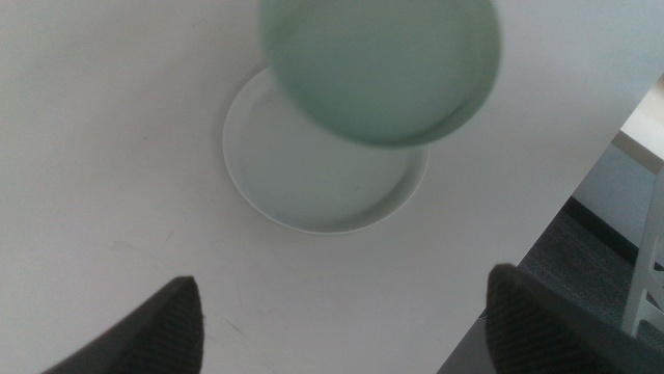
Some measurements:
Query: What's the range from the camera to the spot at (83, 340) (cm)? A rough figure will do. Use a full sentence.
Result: The estimated depth of the spot at (83, 340) from the camera is 37 centimetres.
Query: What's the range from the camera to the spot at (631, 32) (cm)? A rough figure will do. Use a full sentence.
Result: The estimated depth of the spot at (631, 32) from the camera is 54 centimetres.
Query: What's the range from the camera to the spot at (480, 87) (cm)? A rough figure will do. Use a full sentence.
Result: The estimated depth of the spot at (480, 87) from the camera is 48 centimetres.
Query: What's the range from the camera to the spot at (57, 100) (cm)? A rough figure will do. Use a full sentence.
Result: The estimated depth of the spot at (57, 100) from the camera is 47 centimetres.
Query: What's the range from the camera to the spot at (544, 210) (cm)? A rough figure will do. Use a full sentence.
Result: The estimated depth of the spot at (544, 210) from the camera is 44 centimetres.
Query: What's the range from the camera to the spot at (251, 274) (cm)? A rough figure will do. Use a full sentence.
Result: The estimated depth of the spot at (251, 274) from the camera is 40 centimetres.
